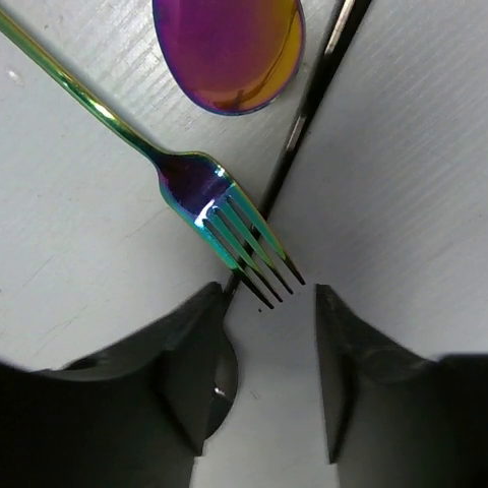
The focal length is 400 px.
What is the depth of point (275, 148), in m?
0.133
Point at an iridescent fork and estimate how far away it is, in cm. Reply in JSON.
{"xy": [196, 187], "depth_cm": 13.4}
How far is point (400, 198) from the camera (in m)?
0.142
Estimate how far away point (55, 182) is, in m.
0.138
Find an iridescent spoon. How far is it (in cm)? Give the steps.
Location: (233, 51)
Opposite edges: (165, 57), (301, 57)
Size in the image = 301 - 165 = 136 px
Real size: about 3.6 cm
Depth = focal length * real size / size in the image = 400 * 3.6 / 136 = 10.6 cm
